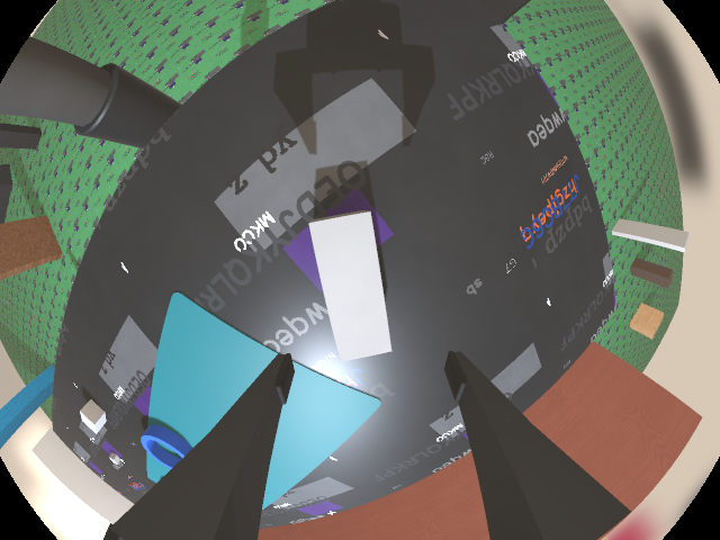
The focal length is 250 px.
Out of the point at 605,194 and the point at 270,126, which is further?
the point at 605,194

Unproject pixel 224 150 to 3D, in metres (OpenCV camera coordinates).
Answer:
(-0.117, -0.103, 0.178)

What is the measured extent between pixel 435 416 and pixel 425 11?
474mm

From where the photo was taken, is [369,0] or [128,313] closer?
[369,0]

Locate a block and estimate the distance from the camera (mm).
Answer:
[351, 284], 173 mm

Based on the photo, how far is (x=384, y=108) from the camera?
0.607ft

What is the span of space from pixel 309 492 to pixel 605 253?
610 mm

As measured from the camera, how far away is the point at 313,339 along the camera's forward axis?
229 millimetres

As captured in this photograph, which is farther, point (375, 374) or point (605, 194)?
point (605, 194)

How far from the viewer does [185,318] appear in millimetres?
208

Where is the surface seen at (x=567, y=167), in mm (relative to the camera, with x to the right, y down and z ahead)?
(252, -125, 214)

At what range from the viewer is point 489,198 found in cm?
21.4

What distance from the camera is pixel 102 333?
0.657 feet

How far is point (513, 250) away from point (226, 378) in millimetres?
335

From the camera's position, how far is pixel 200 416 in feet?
0.788

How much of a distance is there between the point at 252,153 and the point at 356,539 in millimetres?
808

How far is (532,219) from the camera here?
8.86 inches

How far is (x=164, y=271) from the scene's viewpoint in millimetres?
196
